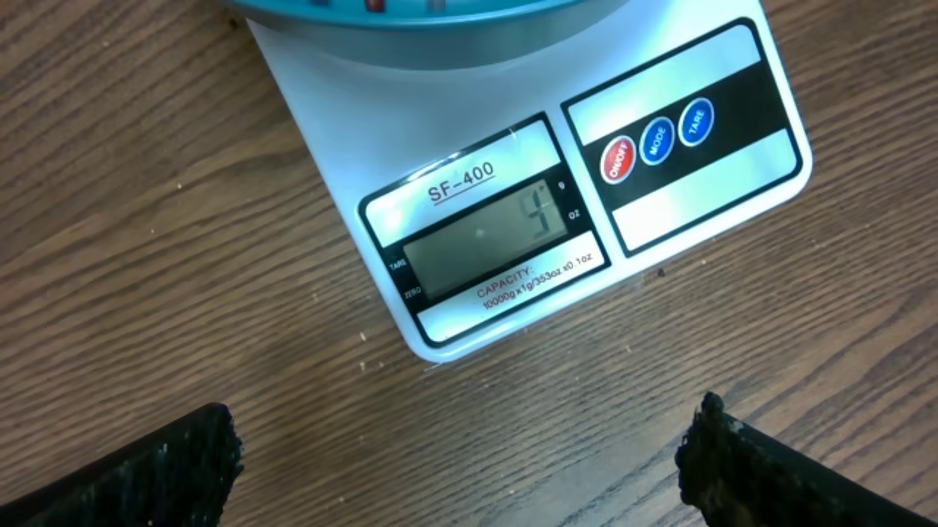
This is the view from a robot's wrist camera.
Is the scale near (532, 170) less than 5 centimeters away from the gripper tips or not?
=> no
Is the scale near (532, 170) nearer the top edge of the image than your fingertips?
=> yes
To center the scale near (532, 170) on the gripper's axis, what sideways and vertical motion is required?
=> right: 2.1 centimeters / up: 3.1 centimeters
